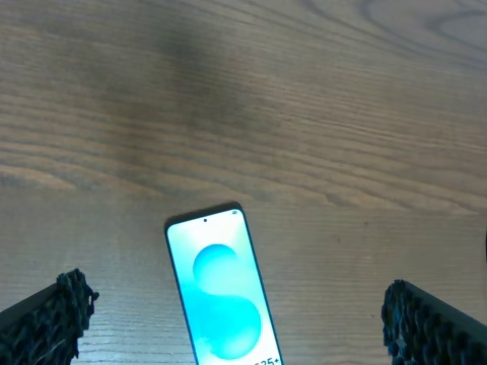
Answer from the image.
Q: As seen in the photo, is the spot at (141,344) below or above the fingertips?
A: below
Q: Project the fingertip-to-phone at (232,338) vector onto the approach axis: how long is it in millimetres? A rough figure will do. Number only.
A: 129
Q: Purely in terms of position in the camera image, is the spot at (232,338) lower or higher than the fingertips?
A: lower
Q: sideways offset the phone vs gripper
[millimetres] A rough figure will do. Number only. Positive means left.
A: +3
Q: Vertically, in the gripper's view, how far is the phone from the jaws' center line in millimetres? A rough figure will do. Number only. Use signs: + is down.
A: +178
